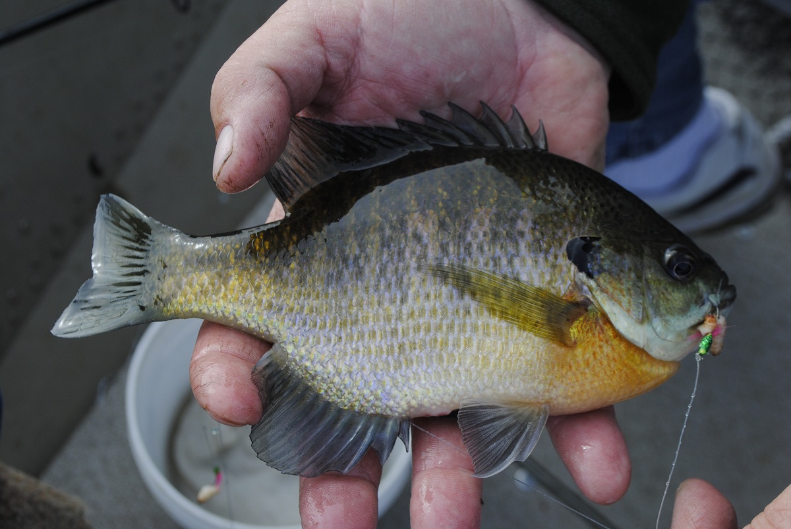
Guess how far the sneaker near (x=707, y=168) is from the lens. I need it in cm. I'd estimate 111.1 cm.
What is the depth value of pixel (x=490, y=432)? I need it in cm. The camera is 65.6 cm from pixel (x=490, y=432).
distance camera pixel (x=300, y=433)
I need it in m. Roughly 0.668 m from the viewpoint.
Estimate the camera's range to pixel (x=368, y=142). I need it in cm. Roughly 68.7 cm.
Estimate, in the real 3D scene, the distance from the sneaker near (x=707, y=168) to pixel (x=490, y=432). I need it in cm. Straight line: 58.4 cm.
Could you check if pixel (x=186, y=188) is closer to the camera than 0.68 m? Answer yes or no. no
